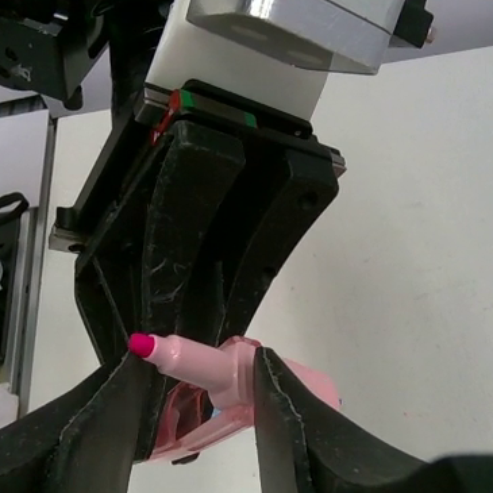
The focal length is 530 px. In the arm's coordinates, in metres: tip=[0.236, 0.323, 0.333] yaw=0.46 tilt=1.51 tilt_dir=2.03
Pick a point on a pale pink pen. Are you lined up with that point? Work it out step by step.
Pale pink pen: at (220, 373)
Going straight down, the gripper lands at: (208, 402)
Error right in the image ~ 0.007 m
Error up in the image ~ -0.004 m
Image right, in the arm's axes = (cos(yaw), sin(yaw)) = (cos(0.46), sin(0.46)) = (0.896, 0.444)
Image up, in the arm's axes = (-sin(yaw), cos(yaw)) = (-0.444, 0.896)
Move = error right * image right + error up * image up = 0.007 * (0.896, 0.444) + (-0.004) * (-0.444, 0.896) = (0.008, 0.000) m
Target = tip + move = (0.236, 0.323) + (0.008, 0.000) = (0.244, 0.323) m
Length of the move = sqrt(0.008**2 + 0.000**2) = 0.008 m
Lined up (within 0.02 m)? 0.008 < 0.02, so yes
